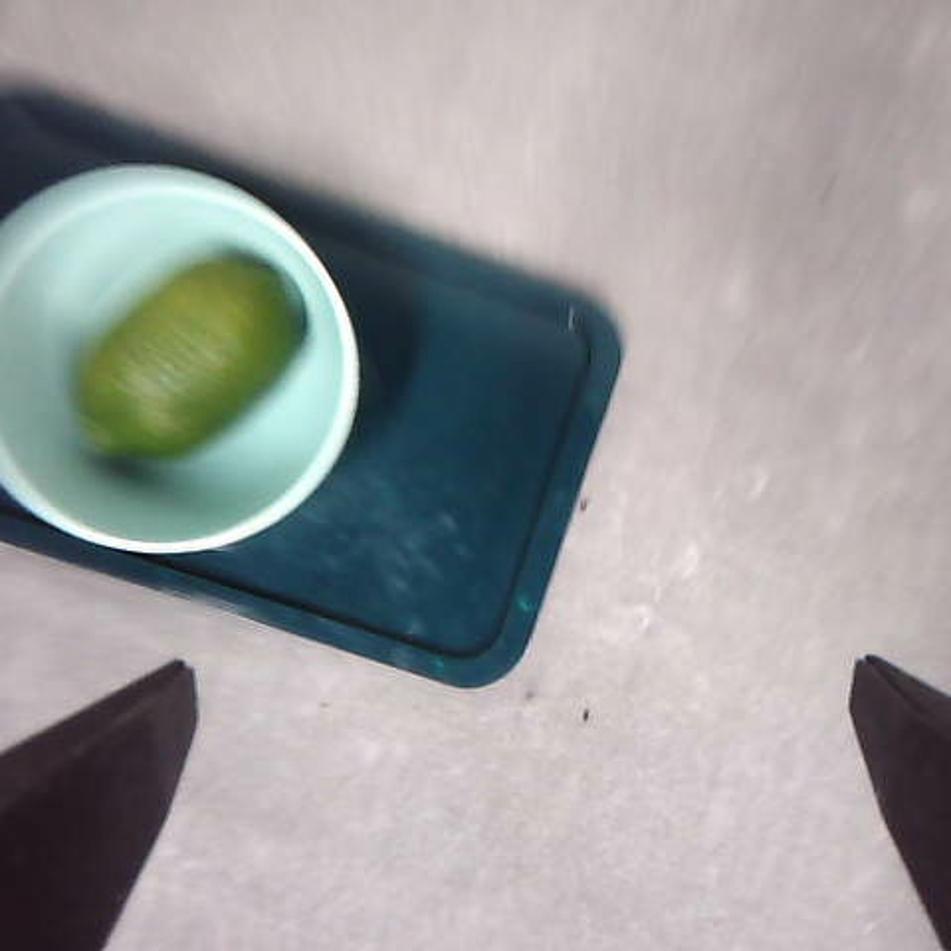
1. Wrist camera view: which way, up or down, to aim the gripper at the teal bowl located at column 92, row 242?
The answer is up.
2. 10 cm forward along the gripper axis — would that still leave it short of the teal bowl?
Yes.
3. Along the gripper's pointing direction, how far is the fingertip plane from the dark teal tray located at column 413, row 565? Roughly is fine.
I'd say 21 cm.
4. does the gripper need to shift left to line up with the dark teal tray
Yes.
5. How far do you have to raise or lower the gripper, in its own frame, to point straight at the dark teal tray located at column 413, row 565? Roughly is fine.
Shift 9 cm down.
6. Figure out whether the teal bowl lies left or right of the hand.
For the teal bowl, it's left.
